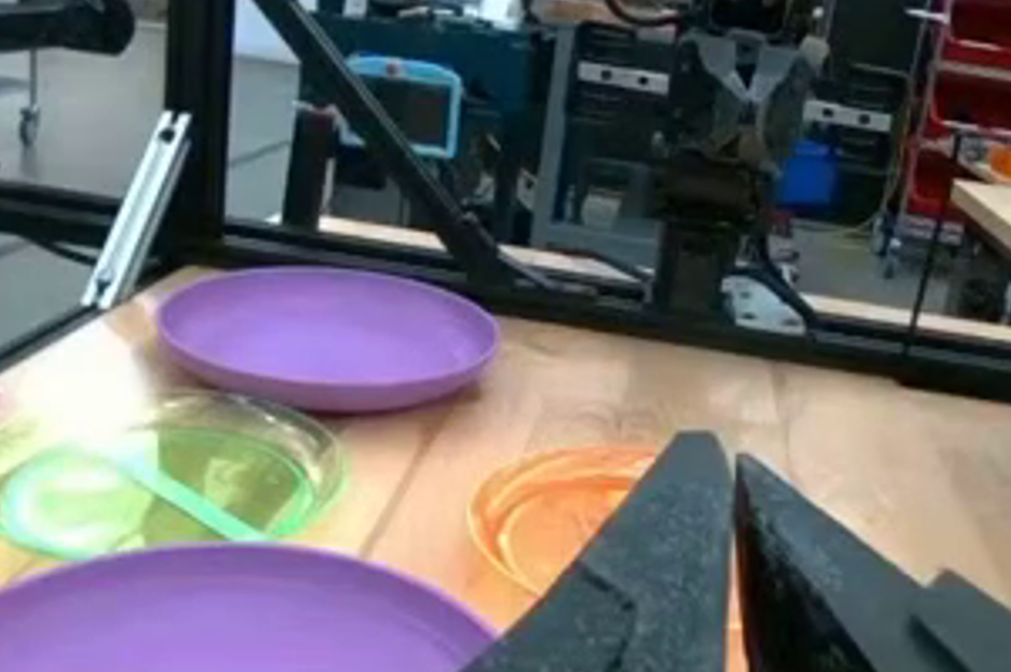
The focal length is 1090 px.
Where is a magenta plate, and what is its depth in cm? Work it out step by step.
Location: (320, 341)
Opposite edges: (166, 341), (495, 341)
Span in pixels = 495 - 166 = 329 px
True span ≈ 18.1 cm
Distance from the camera = focal length * true span / span in pixels = 1090 * 18.1 / 329 = 60.0 cm
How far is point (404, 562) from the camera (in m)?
0.44
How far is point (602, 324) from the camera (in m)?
0.75
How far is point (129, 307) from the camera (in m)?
0.67
